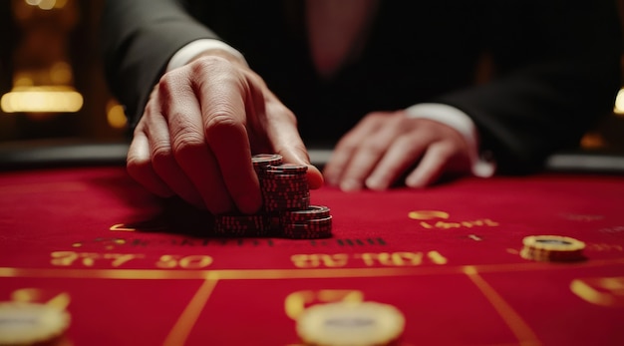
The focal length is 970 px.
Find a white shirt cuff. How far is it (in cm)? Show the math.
Pixel: (461, 128)
Endpoints: (418, 104), (494, 171)
Apparent span = √((494 − 418)² + (171 − 104)²) = 101 px
Actual span ≈ 7.5 cm
Depth = focal length × actual span ÷ apparent span = 970 × 7.5 ÷ 101 = 72.0 cm
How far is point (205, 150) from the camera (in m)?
0.491
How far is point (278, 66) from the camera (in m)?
0.916
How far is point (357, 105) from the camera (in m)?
0.944
